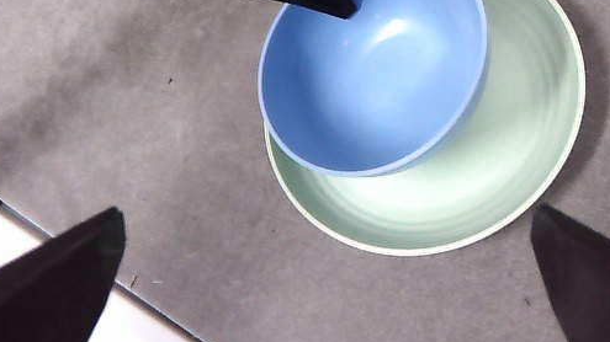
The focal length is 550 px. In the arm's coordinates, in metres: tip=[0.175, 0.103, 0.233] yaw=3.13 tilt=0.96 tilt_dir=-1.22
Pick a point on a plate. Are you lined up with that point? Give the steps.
Plate: at (515, 154)
Where the gripper would land if it went straight down: (510, 323)
Offset right in the picture: about 0.018 m
Offset up in the picture: about 0.088 m
Picture right, in the arm's axes = (cos(yaw), sin(yaw)) = (cos(3.13), sin(3.13)) = (-1.000, 0.012)
Picture up, in the arm's axes = (-sin(yaw), cos(yaw)) = (-0.012, -1.000)
Move = offset right * picture right + offset up * picture up = 0.018 * (-1.000, 0.012) + 0.088 * (-0.012, -1.000) = (-0.019, -0.088) m
Goal = tip + move = (0.175, 0.103) + (-0.019, -0.088) = (0.156, 0.015) m
Length of the move = sqrt((-0.019)^2 + (-0.088)^2) = 0.090 m
Lined up (within 0.02 m)? 0.090 >= 0.02, so no
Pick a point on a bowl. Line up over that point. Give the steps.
Bowl: at (372, 63)
Where the gripper would land if it went straight down: (510, 323)
Offset right in the picture: about -0.056 m
Offset up in the picture: about 0.154 m
Picture right, in the arm's axes = (cos(yaw), sin(yaw)) = (cos(3.13), sin(3.13)) = (-1.000, 0.012)
Picture up, in the arm's axes = (-sin(yaw), cos(yaw)) = (-0.012, -1.000)
Move = offset right * picture right + offset up * picture up = -0.056 * (-1.000, 0.012) + 0.154 * (-0.012, -1.000) = (0.054, -0.155) m
Goal = tip + move = (0.175, 0.103) + (0.054, -0.155) = (0.229, -0.052) m
Length of the move = sqrt(0.054^2 + (-0.155)^2) = 0.164 m
Lined up before the move (within 0.02 m)? 0.164 >= 0.02, so no
